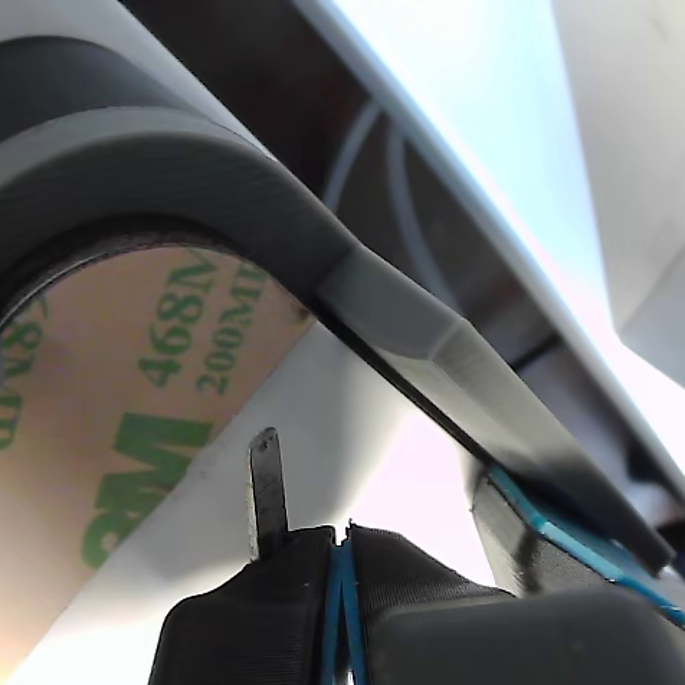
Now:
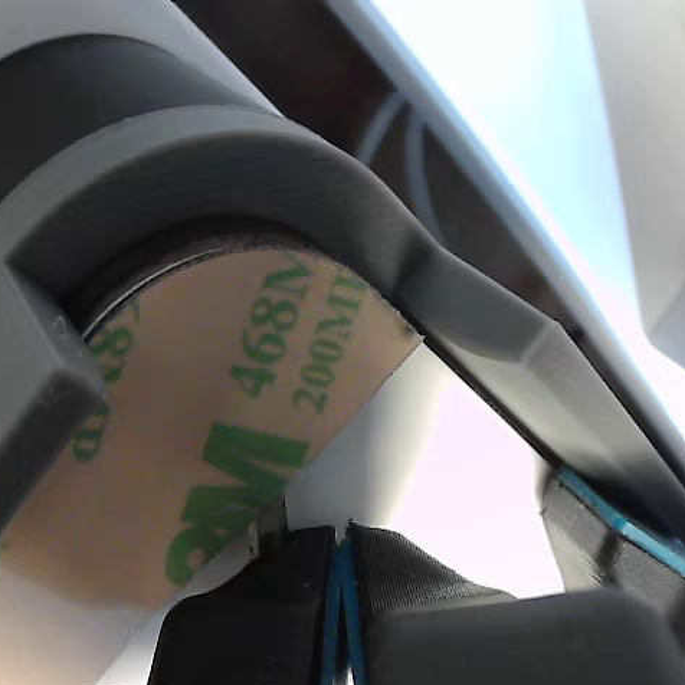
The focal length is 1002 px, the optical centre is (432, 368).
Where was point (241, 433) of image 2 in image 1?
[153, 425]
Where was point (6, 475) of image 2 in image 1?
out of view
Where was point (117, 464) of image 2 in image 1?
[32, 452]
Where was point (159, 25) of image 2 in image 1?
[104, 24]
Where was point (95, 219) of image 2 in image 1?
[10, 217]
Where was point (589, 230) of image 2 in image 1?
[556, 227]
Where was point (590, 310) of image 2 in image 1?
[558, 307]
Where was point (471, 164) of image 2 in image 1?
[434, 160]
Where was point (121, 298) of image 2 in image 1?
[31, 294]
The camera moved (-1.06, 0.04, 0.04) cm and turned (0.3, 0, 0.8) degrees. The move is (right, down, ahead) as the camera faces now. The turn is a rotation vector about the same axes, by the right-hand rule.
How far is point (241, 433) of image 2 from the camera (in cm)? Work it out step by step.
Same point in image 1: (153, 425)
Lens distortion: too large to triangulate
Depth by eye ≈ 11.0 cm
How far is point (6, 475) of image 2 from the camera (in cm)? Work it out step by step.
Same point in image 1: out of view, so can't triangulate
Depth by eye ≈ 7.5 cm
